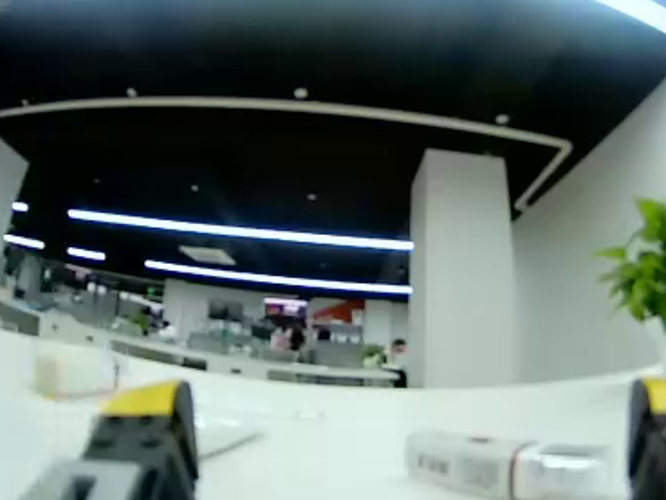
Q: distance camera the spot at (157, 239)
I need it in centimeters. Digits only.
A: 499.1
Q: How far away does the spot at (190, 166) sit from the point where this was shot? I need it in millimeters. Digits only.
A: 3556
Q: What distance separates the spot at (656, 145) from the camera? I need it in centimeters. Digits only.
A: 174.6
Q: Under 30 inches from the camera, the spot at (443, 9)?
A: nope
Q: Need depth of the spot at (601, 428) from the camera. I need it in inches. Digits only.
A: 11.9
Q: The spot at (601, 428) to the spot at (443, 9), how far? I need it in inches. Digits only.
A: 85.1
